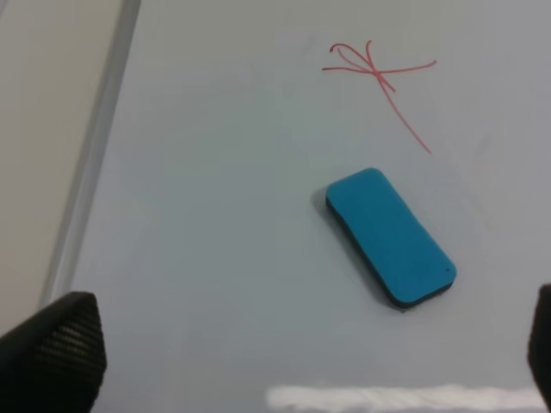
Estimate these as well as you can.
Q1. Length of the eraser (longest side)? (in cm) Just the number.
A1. 10.4

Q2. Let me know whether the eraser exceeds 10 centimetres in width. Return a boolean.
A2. false

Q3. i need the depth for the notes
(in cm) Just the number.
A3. 44.9

